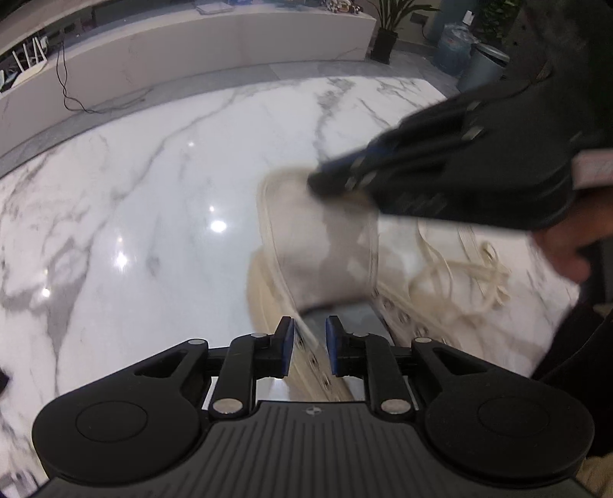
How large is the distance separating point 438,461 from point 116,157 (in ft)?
1.371

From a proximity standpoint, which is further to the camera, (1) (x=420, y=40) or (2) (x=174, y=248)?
(1) (x=420, y=40)

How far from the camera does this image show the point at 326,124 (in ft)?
1.265

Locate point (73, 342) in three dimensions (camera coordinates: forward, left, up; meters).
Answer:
(0.192, 0.227, -0.083)

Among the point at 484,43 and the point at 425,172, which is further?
the point at 484,43

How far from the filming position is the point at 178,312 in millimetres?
230

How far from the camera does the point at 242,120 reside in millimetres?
362

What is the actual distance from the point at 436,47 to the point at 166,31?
1.954 m

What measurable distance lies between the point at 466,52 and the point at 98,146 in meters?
2.178

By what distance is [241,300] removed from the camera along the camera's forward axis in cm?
24.7

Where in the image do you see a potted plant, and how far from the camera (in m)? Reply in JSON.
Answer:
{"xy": [385, 46], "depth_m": 1.374}

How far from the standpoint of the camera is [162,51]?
2.912 ft

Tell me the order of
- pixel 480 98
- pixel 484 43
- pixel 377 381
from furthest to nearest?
pixel 484 43 > pixel 480 98 > pixel 377 381

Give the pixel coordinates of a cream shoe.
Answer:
[267,302]

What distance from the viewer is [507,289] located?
1.008 feet

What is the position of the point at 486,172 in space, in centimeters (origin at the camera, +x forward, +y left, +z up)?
(7.2, -5.3, 2.5)

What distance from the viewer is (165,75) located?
100.5cm

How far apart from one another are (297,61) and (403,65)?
29.99 inches

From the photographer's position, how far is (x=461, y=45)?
138.2 centimetres
